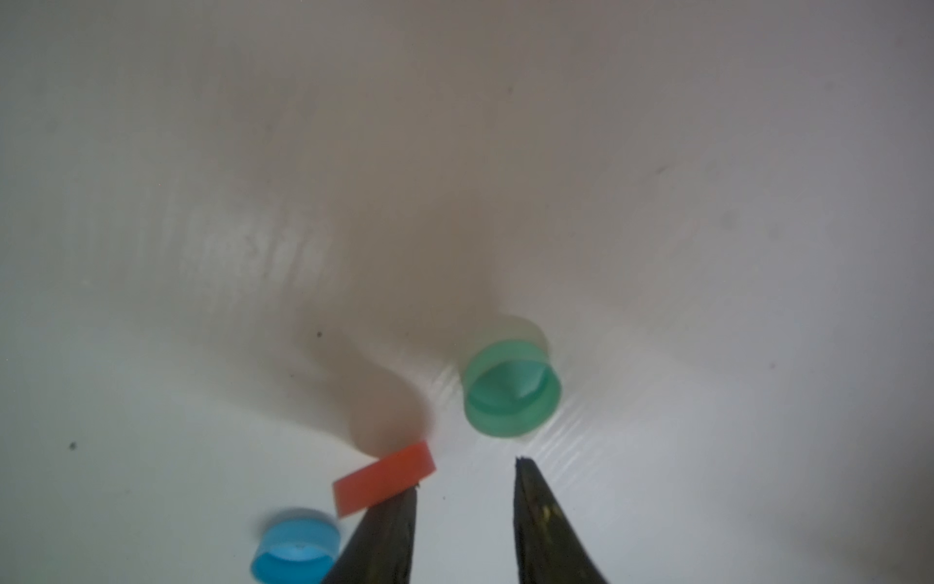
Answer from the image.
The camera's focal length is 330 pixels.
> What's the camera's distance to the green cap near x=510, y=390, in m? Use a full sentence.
The depth of the green cap near x=510, y=390 is 0.093 metres.
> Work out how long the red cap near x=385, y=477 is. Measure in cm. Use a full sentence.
The true length of the red cap near x=385, y=477, not its pixel size, is 2.6 centimetres.
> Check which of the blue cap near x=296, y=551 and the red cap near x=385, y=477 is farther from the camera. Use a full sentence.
Seen from the camera, of the blue cap near x=296, y=551 and the red cap near x=385, y=477 the further one is the blue cap.
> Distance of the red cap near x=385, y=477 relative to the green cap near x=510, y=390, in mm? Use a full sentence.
The segment joining the green cap near x=510, y=390 and the red cap near x=385, y=477 has a length of 39 millimetres.
